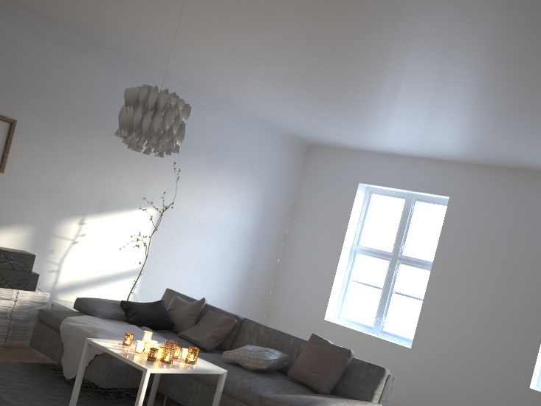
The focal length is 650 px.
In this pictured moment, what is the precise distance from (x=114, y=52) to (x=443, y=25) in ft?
11.6

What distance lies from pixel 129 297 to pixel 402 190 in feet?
10.9

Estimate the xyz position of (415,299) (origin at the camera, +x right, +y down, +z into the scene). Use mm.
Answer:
(1663, 1102, 7428)

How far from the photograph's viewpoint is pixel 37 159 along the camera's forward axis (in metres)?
5.86

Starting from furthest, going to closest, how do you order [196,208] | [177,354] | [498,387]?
[196,208] > [498,387] > [177,354]

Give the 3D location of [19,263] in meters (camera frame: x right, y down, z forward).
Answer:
(-2.17, 0.52, 5.64)

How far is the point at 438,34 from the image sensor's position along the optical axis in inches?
146

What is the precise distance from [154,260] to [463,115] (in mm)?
3530

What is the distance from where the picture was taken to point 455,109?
5.14 meters

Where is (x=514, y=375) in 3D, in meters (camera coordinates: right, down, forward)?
(2.39, 1.69, 6.32)

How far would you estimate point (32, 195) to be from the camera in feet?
19.3

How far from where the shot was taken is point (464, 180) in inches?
280

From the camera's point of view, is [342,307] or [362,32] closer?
[362,32]

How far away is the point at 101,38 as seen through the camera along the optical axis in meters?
5.76

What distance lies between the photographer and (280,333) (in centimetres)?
543

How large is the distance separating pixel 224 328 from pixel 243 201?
253 cm

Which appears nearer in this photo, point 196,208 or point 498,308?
point 498,308

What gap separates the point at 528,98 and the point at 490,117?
26.7 inches

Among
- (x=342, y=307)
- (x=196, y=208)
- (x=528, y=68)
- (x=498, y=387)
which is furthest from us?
(x=342, y=307)

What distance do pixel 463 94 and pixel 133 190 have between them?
3452mm

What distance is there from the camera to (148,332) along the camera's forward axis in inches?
172

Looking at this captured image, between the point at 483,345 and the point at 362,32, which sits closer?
the point at 362,32

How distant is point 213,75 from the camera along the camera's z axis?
6.08 m
